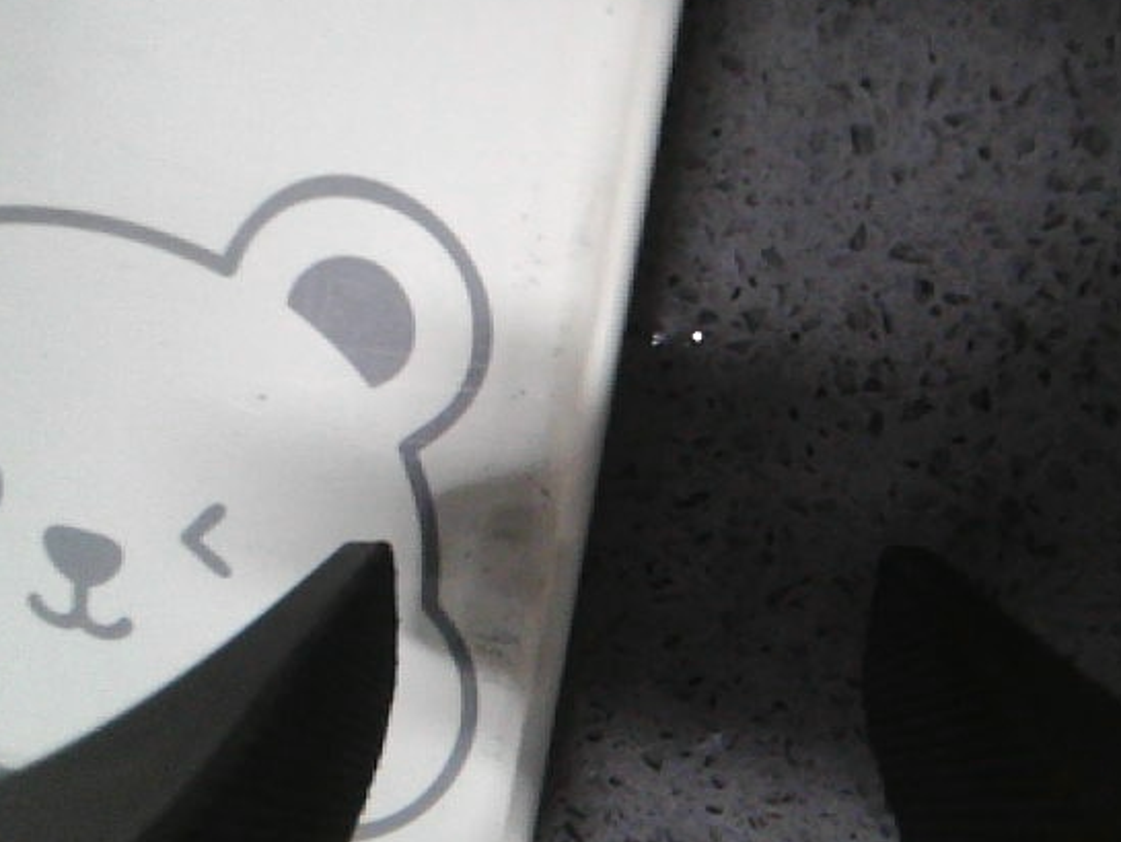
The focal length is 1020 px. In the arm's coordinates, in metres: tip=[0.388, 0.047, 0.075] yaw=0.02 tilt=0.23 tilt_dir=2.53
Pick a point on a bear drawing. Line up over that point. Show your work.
Bear drawing: at (107, 499)
Spot straight below the gripper: (651, 584)
Offset right in the picture ≈ -0.072 m
Offset up in the picture ≈ 0.006 m
Picture right, in the arm's axes = (cos(yaw), sin(yaw)) = (cos(0.02), sin(0.02)) = (1.000, 0.020)
Picture up, in the arm's axes = (-sin(yaw), cos(yaw)) = (-0.020, 1.000)
Move = offset right × picture right + offset up × picture up = -0.072 × (1.000, 0.020) + 0.006 × (-0.020, 1.000) = (-0.072, 0.005) m
Goal = tip + move = (0.388, 0.047) + (-0.072, 0.005) = (0.316, 0.052) m
Distance to move = √((-0.072)² + 0.005²) = 0.072 m
Lined up before moving (within 0.02 m)? 0.072 ≥ 0.02, so no
